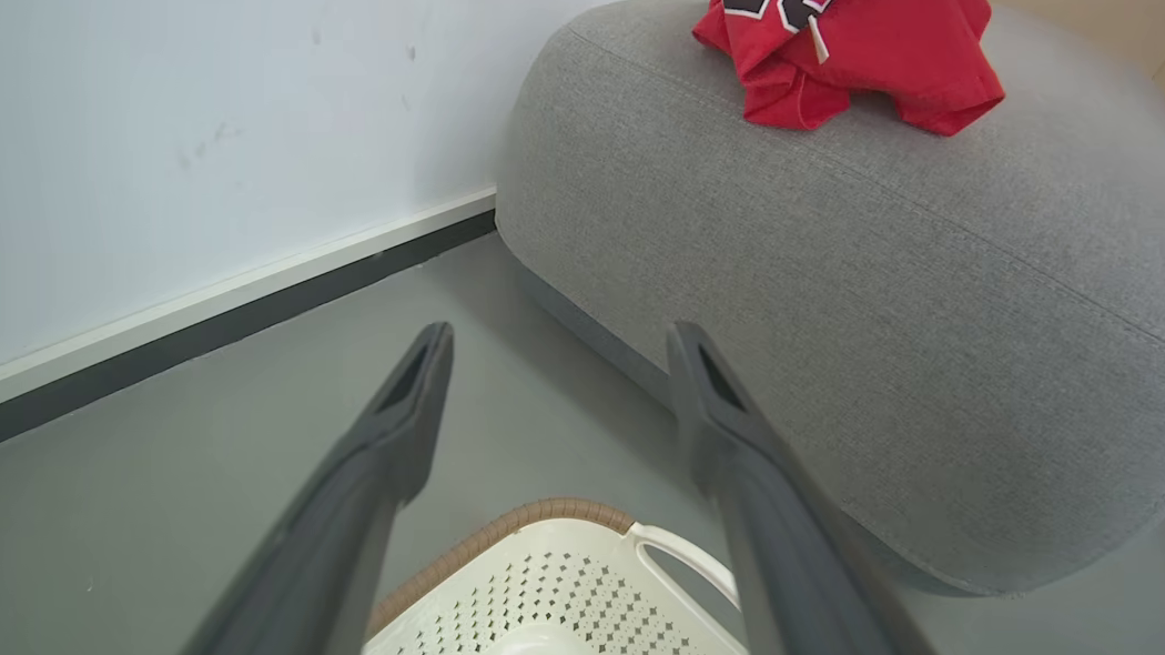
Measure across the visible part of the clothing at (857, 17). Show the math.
True size ≈ 17.5 cm
Edge pixels: (701, 17), (990, 17)
Apparent size = 990 - 701 = 289 px
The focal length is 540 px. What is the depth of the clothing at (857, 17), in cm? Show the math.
Depth = focal length · true size / apparent size = 540 · 17.5 / 289 = 32.7 cm
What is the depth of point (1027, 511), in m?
0.32
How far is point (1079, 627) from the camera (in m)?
0.47
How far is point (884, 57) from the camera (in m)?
0.31
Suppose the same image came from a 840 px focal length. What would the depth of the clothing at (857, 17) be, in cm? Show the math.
Depth = focal length · true size / apparent size = 840 · 17.5 / 289 = 50.9 cm
